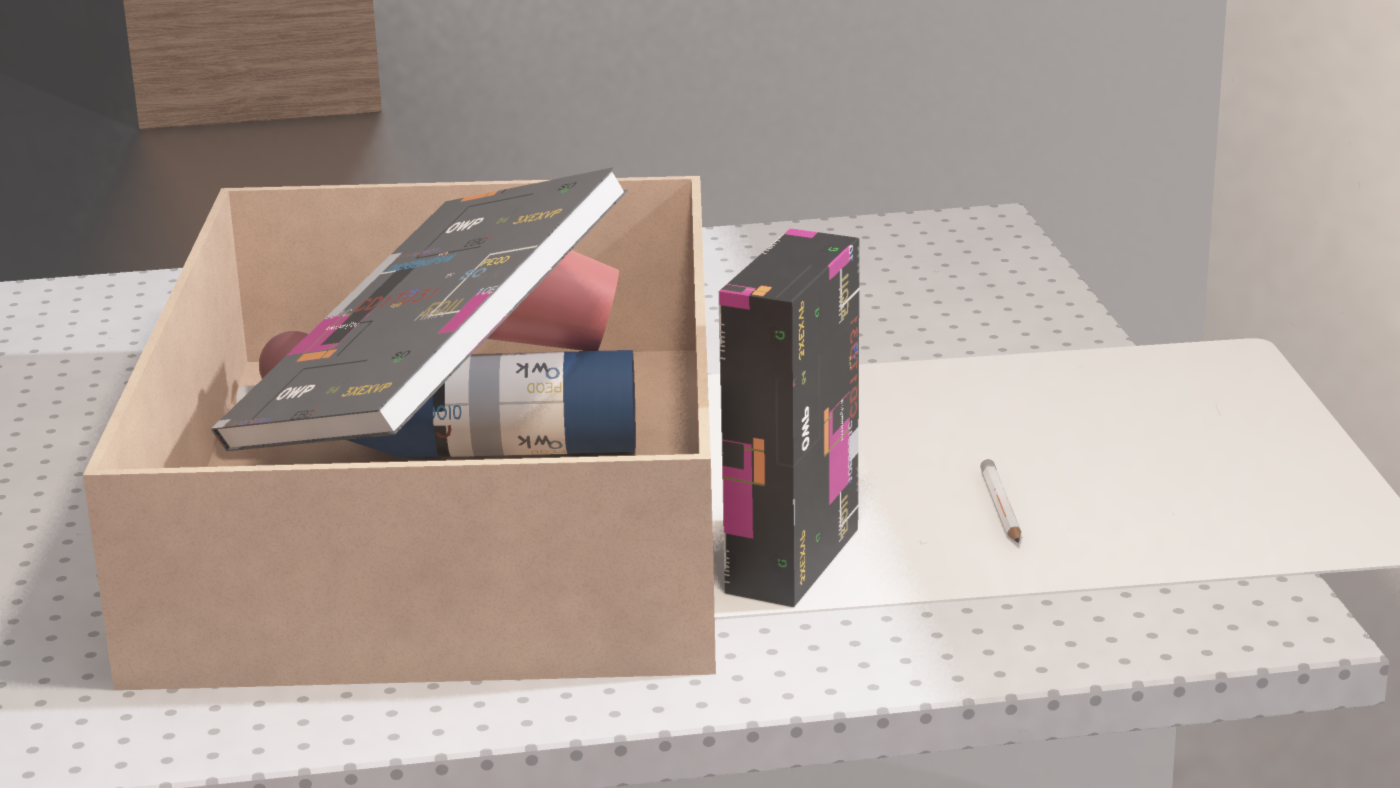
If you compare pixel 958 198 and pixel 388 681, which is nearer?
pixel 388 681

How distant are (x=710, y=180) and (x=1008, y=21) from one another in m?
0.966

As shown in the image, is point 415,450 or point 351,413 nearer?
point 351,413

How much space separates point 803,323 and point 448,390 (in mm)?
273

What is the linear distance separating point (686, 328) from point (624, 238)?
2.89 inches

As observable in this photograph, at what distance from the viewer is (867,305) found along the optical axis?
1640 millimetres

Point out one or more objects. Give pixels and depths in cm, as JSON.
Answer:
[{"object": "book", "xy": [419, 315], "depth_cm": 129.2}, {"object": "pencil", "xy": [1001, 499], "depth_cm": 135.7}]

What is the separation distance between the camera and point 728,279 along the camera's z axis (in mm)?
1687

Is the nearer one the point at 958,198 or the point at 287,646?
the point at 287,646

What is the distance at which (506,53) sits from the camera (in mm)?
4248

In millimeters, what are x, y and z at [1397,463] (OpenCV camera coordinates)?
(445, 44, 1554)

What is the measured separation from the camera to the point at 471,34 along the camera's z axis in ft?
14.303

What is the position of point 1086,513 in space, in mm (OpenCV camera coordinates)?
(215, 67, 1357)

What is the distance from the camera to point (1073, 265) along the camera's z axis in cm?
329.3

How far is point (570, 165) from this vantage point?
370.8cm

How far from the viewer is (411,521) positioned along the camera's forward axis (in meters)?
1.175

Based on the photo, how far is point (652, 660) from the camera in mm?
1210

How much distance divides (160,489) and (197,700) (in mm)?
112
